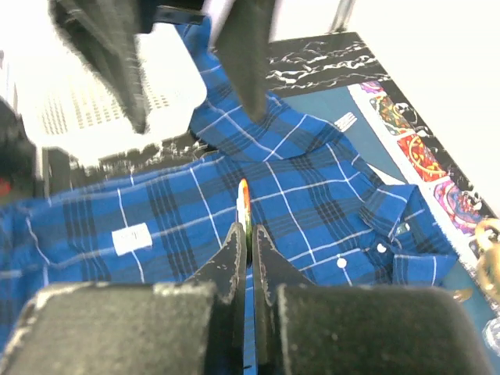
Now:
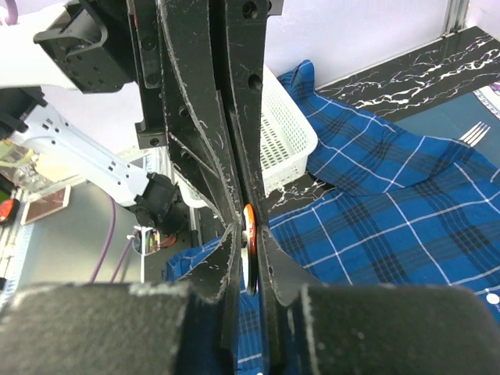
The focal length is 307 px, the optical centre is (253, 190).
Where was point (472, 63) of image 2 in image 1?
[349, 62]
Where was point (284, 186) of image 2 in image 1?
[163, 141]
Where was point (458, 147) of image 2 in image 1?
[331, 129]
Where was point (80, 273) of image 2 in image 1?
out of view
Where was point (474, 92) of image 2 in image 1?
[348, 87]
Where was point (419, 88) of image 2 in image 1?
[305, 72]
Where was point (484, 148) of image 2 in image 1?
[351, 135]
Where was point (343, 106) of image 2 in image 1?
hidden
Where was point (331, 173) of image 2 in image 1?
[215, 134]
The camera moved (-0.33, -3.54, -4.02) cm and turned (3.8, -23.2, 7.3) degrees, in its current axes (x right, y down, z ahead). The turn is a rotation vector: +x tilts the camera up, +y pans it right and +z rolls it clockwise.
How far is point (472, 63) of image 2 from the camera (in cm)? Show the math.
Match in image 1: (349, 62)
Lens distortion: small
Without the rotation = (349, 62) rotated by (-3.8, 23.2, -7.3) degrees = (487, 36)
Shift in y = 36 − 63 = -27 px
Pixels from centre = 36 − 190 = -154 px
Depth = (focal length × move down − pixels from centre × move ahead) ÷ shift = (307 × (-3.54) − (-154) × (-4.02)) ÷ (-27) = (-1086.78 − 619.08) ÷ (-27) = -1705.86 ÷ (-27) = 63.2 cm
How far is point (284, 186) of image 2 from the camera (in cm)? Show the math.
Match in image 1: (163, 141)
Lens distortion: small
Without the rotation = (163, 141) rotated by (-3.8, 23.2, -7.3) degrees = (286, 167)
Shift in y = 167 − 186 = -19 px
Pixels from centre = 167 − 190 = -23 px
Depth = (focal length × move down − pixels from centre × move ahead) ÷ shift = (307 × (-3.54) − (-23) × (-4.02)) ÷ (-19) = (-1086.78 − 92.46) ÷ (-19) = -1179.24 ÷ (-19) = 62.1 cm
